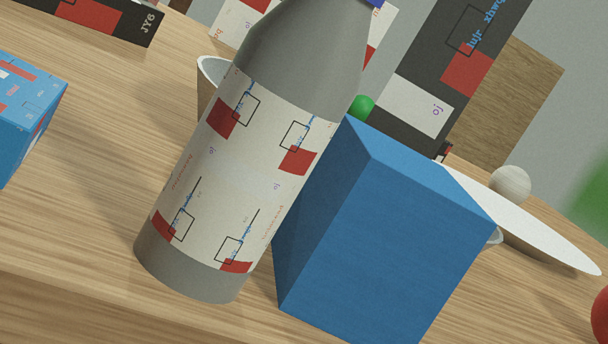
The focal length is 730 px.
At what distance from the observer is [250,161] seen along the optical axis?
0.862ft

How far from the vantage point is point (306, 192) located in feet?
1.182

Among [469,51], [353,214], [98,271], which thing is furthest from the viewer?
[469,51]

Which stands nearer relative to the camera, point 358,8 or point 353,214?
point 358,8

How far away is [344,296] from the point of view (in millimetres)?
310

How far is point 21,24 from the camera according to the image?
50.9 cm

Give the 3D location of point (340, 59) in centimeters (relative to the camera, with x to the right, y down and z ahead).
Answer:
(1.3, -4.0, 25.9)

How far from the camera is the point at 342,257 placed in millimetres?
305

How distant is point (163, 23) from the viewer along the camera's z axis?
33.98 inches

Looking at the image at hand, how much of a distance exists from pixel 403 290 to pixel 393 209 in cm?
3.7

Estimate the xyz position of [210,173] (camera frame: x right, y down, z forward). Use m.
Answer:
(-0.034, 0.001, 0.266)

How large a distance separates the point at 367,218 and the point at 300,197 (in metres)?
0.071

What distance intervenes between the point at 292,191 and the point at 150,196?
0.099 metres

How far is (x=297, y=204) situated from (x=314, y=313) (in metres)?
0.069

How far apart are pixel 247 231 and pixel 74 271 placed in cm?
6.3

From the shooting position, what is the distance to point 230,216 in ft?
0.880

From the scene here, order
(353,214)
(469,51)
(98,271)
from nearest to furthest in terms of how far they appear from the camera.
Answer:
(98,271)
(353,214)
(469,51)

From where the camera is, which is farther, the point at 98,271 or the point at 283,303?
the point at 283,303

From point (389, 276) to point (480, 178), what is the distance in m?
0.890

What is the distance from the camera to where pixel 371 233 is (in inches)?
11.91

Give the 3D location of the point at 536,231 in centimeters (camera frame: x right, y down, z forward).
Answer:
(27.8, 7.1, 87.2)

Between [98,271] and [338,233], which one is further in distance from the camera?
[338,233]

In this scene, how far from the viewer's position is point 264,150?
0.262 metres
